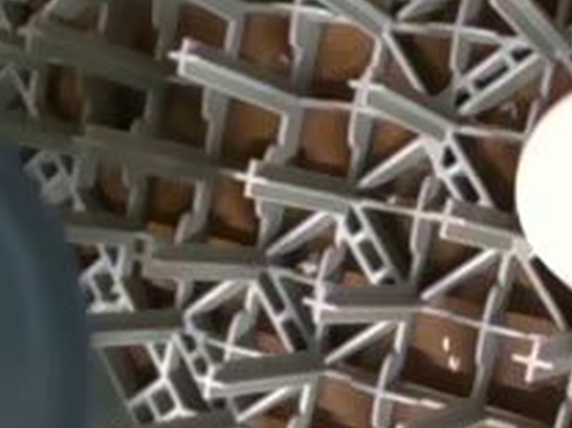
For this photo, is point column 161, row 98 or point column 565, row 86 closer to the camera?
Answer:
point column 565, row 86
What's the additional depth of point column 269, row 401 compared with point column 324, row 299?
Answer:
roughly 6.3 cm
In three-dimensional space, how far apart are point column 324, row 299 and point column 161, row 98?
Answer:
roughly 15.8 cm
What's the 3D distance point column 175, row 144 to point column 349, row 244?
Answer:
roughly 9.4 cm
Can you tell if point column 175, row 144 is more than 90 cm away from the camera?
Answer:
no
